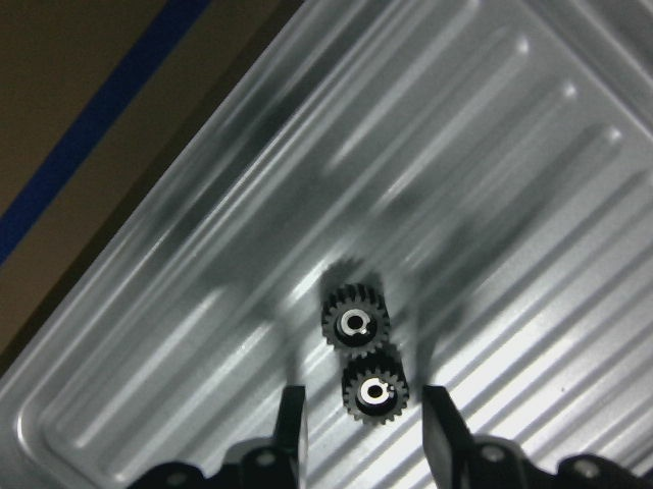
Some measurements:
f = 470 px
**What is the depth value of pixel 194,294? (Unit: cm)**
~15.8 cm

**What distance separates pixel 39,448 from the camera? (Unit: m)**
~0.175 m

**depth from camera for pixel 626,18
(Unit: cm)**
~13.0 cm

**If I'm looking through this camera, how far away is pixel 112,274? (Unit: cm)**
~15.8 cm

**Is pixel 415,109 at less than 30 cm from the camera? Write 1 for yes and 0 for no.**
1

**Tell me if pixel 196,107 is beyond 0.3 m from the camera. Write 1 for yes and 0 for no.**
0

